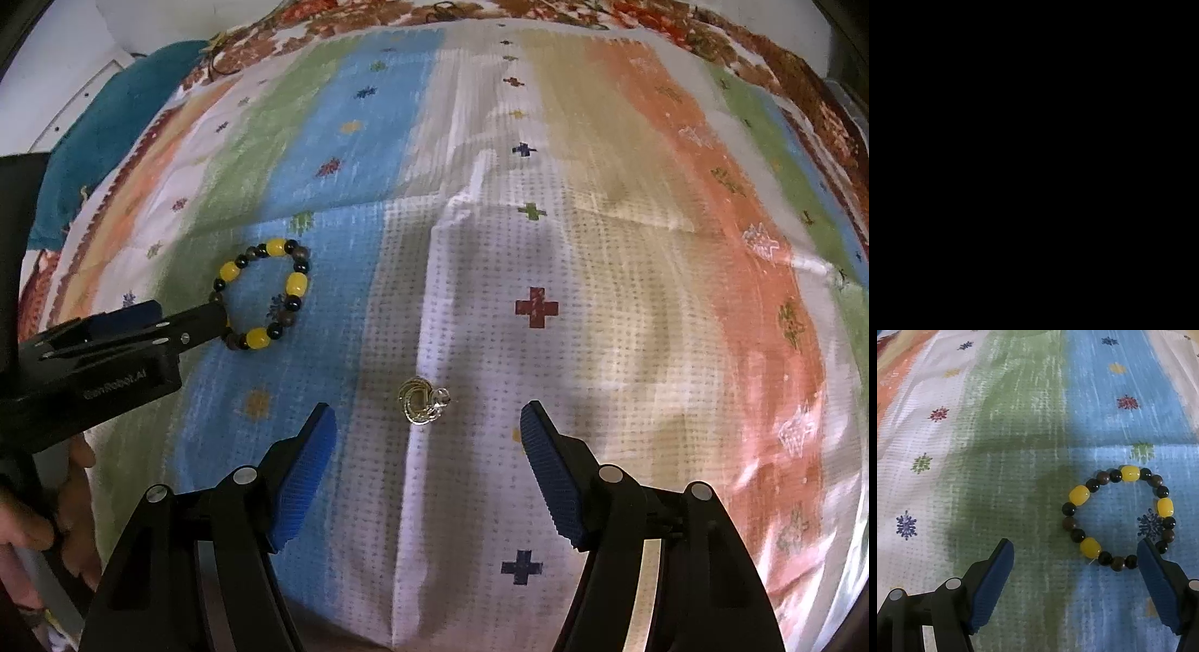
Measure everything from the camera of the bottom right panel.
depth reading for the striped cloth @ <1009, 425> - 7.0 inches
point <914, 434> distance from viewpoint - 7.4 inches
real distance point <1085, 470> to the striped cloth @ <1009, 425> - 3.0 inches
